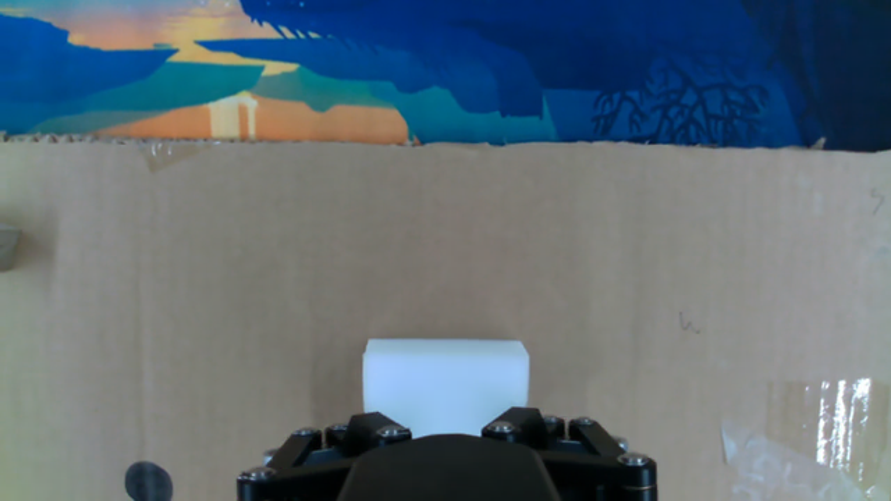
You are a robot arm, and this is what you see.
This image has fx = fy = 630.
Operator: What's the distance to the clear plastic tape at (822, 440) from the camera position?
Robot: 30.1 centimeters.
